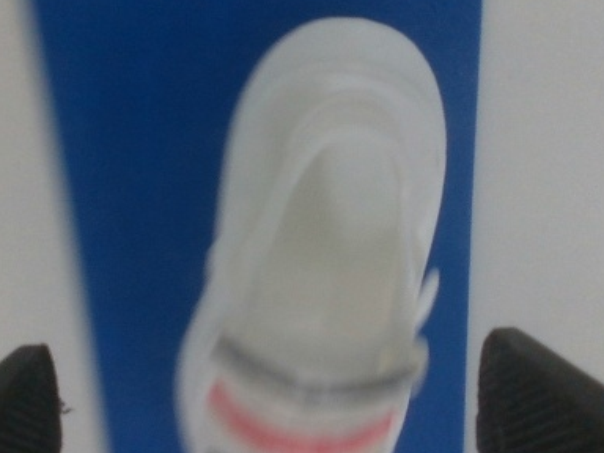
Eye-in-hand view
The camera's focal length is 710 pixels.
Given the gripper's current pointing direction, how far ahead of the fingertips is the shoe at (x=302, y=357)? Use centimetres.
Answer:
Approx. 5.9 centimetres.
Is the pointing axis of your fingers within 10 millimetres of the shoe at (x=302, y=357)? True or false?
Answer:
False
